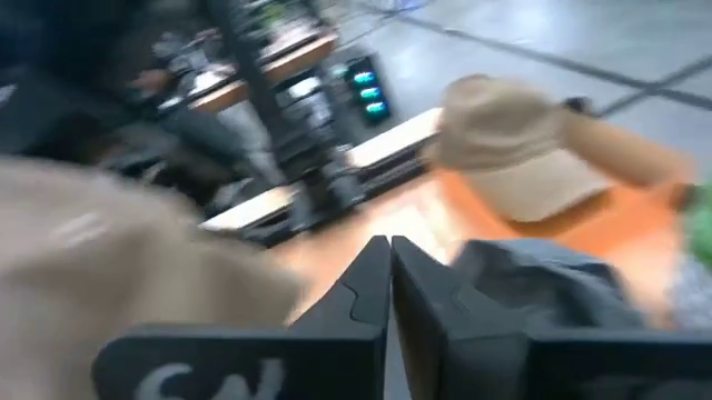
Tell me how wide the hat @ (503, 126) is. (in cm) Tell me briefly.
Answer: To fit around the hat @ (503, 126), the fingers should spread 21.3 cm.
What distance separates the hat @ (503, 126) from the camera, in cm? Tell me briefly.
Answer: Seen from the camera, the hat @ (503, 126) lies at a depth of 44.6 cm.
